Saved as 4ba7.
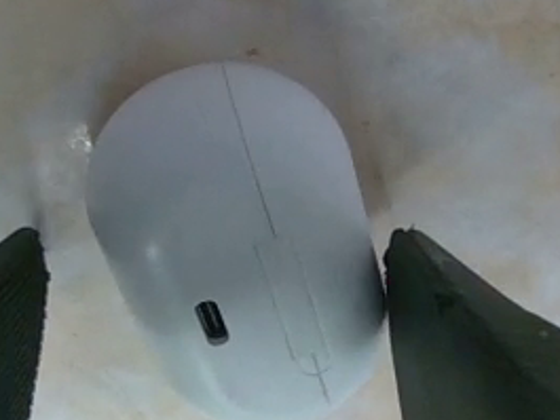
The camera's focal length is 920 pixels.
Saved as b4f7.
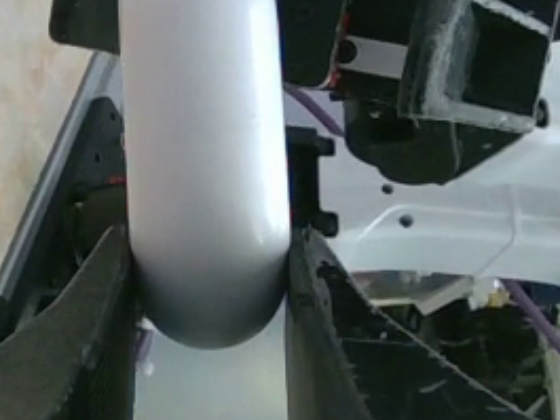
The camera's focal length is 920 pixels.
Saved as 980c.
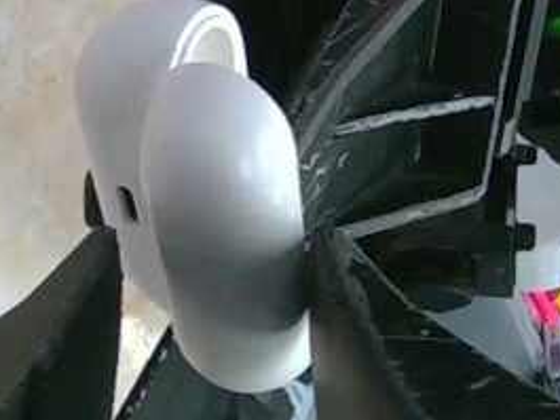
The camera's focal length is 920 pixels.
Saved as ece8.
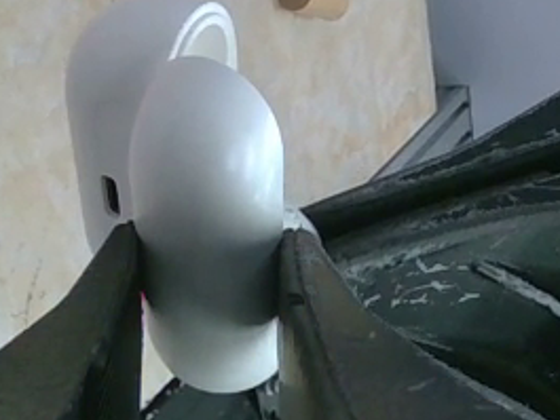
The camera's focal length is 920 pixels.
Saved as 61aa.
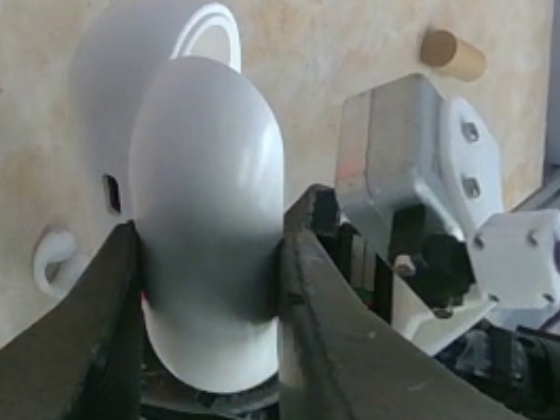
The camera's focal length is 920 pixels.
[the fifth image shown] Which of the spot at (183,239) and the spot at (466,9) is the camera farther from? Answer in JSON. {"value": "spot at (466,9)"}
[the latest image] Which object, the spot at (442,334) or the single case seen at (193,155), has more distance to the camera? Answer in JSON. {"value": "spot at (442,334)"}
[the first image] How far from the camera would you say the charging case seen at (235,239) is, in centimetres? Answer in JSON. {"value_cm": 12.7}
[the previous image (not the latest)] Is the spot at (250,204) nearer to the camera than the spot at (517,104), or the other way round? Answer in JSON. {"value": "spot at (250,204)"}
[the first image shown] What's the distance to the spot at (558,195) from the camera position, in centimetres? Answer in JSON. {"value_cm": 16.5}
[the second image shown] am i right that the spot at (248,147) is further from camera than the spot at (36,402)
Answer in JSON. {"value": true}
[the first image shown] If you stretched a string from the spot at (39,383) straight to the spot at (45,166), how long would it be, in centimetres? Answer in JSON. {"value_cm": 4.9}
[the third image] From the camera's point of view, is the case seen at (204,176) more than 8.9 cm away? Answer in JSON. {"value": true}
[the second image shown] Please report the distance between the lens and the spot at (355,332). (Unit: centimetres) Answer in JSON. {"value_cm": 10.2}
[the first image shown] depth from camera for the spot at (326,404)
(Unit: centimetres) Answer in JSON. {"value_cm": 14.5}
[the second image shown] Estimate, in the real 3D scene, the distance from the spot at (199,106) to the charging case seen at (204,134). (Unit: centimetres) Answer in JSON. {"value_cm": 0.4}
